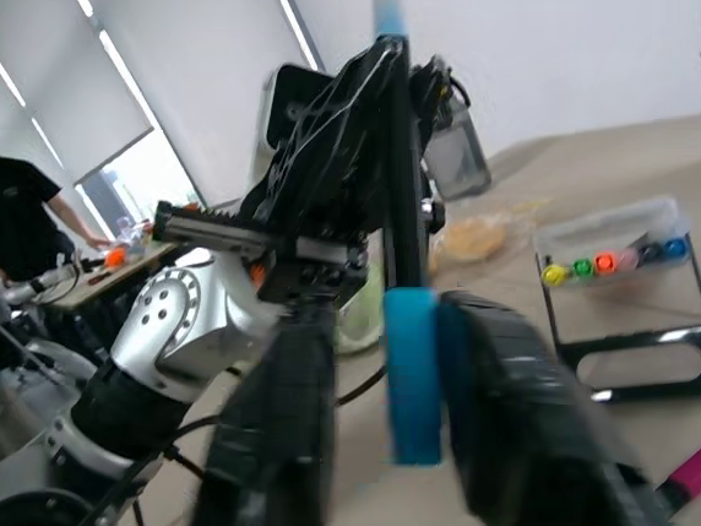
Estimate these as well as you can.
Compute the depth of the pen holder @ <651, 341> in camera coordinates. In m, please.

0.270

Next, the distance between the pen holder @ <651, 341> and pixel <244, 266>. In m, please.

0.225

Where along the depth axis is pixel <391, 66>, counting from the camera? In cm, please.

10.7

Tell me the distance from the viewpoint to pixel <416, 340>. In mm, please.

88

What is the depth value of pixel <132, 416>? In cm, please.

24.0

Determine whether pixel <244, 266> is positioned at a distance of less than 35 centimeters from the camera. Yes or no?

yes

